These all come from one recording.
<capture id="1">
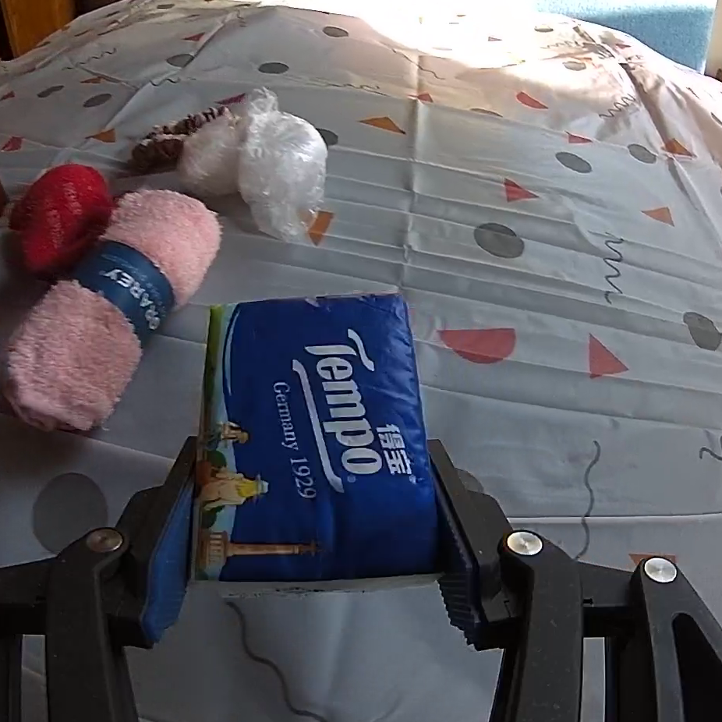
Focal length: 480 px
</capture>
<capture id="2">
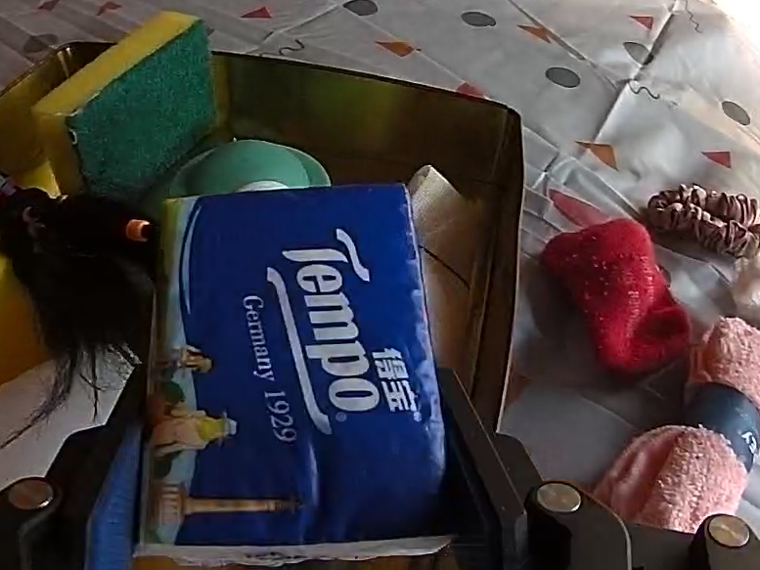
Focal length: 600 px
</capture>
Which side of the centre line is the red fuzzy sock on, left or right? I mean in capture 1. left
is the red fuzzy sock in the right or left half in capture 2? right
